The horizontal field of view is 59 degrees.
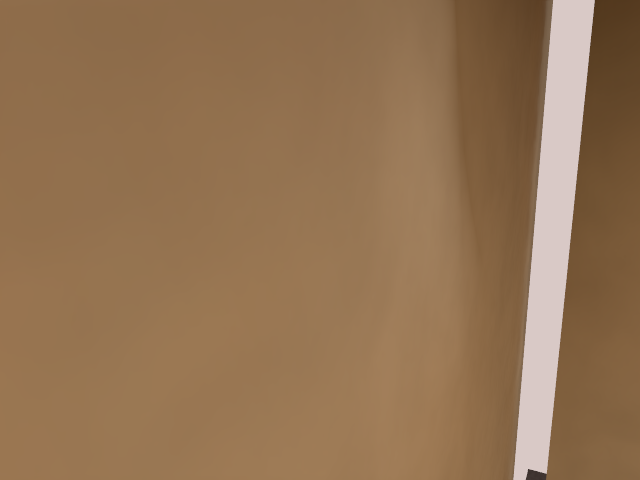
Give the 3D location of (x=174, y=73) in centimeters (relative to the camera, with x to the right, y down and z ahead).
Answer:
(-7.0, -8.0, 27.1)

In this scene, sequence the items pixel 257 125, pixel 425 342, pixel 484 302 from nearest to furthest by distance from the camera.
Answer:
1. pixel 257 125
2. pixel 425 342
3. pixel 484 302

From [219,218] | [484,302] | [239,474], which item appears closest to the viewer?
[219,218]

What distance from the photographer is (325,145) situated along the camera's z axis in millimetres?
424

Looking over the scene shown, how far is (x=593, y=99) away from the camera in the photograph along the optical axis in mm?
1573

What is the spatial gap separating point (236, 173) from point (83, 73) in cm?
11.4

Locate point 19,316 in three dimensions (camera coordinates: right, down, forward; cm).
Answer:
(-11.2, 2.8, 21.0)

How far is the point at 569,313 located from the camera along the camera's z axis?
1.75 m

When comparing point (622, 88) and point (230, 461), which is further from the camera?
point (622, 88)

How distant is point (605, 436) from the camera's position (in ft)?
5.89

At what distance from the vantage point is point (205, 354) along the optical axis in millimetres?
316

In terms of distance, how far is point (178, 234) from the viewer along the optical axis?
28.5cm

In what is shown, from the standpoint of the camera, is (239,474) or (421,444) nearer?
(239,474)

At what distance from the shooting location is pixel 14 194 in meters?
0.20

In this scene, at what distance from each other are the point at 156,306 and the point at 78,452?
0.07 m

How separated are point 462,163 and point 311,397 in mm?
507

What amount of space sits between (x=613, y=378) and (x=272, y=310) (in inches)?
66.77

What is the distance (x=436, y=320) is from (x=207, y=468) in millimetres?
518

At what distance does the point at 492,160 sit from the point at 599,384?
1077mm

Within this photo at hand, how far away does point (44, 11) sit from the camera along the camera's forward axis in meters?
0.21

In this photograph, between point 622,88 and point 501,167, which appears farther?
point 622,88

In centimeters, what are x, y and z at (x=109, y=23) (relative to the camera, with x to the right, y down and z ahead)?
(-8.7, -9.0, 23.3)

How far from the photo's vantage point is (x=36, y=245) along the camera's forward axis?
213 millimetres
